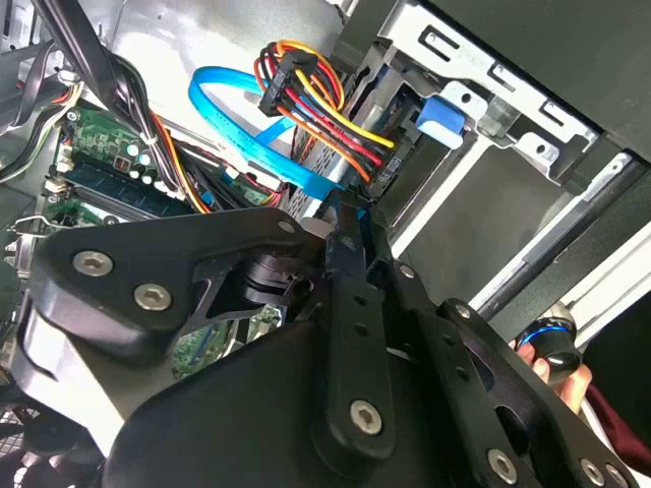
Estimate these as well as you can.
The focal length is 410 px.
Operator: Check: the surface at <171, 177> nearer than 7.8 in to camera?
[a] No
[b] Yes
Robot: [a]
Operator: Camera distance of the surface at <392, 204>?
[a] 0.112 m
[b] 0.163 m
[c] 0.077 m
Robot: [b]
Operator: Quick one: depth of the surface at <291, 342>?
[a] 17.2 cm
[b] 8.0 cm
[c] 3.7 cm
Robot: [b]
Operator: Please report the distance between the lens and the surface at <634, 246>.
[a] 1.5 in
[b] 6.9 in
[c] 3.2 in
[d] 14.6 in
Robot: [d]
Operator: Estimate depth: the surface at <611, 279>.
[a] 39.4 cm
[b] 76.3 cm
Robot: [a]
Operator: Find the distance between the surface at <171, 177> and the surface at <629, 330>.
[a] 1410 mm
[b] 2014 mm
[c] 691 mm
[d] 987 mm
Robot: [c]
